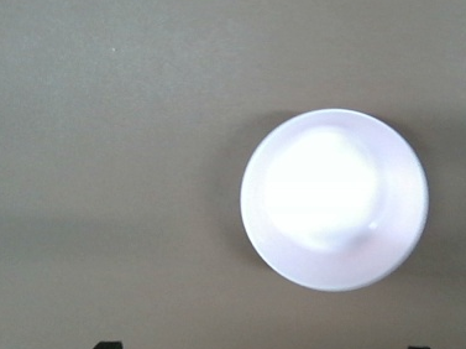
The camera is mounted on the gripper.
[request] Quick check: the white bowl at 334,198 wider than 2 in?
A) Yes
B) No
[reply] A
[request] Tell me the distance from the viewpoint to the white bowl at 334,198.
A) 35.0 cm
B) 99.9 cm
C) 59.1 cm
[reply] A
